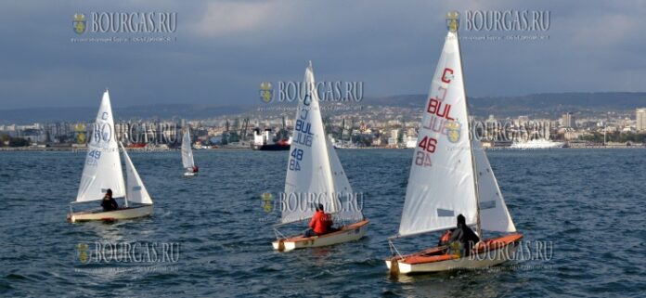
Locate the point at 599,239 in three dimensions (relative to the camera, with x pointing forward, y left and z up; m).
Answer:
(31.70, -11.04, -3.60)

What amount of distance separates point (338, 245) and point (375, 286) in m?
6.46

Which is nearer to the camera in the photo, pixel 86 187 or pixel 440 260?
pixel 440 260

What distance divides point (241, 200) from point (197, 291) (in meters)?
29.6

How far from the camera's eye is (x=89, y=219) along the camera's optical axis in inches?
1476

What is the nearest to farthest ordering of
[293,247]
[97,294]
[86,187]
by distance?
[97,294]
[293,247]
[86,187]

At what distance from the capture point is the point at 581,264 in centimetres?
2619

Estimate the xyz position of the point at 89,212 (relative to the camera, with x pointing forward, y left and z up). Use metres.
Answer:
(37.66, 11.09, -3.00)

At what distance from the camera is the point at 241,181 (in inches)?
2965

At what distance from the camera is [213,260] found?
27.4 metres

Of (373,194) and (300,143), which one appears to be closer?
(300,143)

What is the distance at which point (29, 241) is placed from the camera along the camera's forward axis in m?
32.1

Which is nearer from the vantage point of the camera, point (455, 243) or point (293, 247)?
point (455, 243)

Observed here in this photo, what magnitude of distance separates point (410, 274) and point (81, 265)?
36.3ft

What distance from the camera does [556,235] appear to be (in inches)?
1287

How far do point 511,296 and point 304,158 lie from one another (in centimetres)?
1117

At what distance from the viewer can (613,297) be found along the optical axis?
21516 mm

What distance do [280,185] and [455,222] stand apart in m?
46.3

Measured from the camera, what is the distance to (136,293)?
22.1 m

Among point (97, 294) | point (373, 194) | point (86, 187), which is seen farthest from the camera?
point (373, 194)

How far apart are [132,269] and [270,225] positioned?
12484 millimetres

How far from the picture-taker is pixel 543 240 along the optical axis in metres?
31.0

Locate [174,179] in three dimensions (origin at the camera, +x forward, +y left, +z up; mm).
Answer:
(77125, 14404, -2980)
